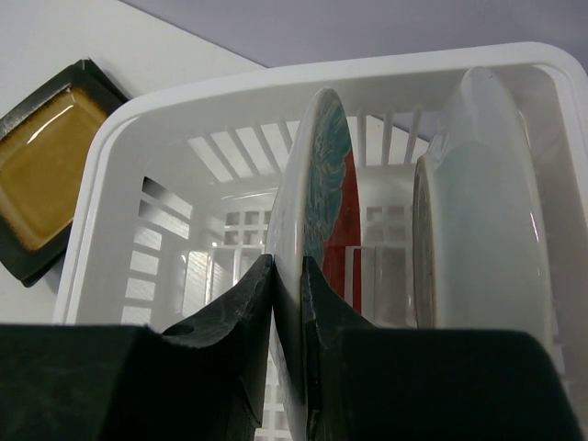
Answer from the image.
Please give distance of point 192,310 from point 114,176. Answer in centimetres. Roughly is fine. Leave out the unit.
16
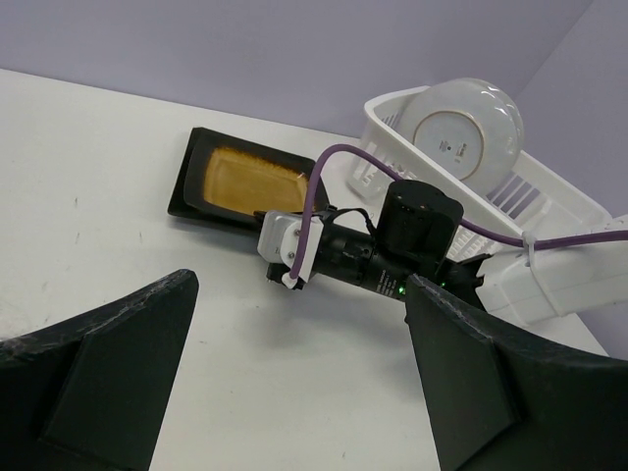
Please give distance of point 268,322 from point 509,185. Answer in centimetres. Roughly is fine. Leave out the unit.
59
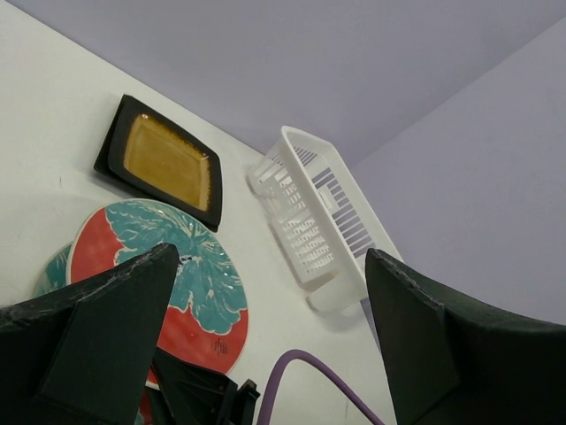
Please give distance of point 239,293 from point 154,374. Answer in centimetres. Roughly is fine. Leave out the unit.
16
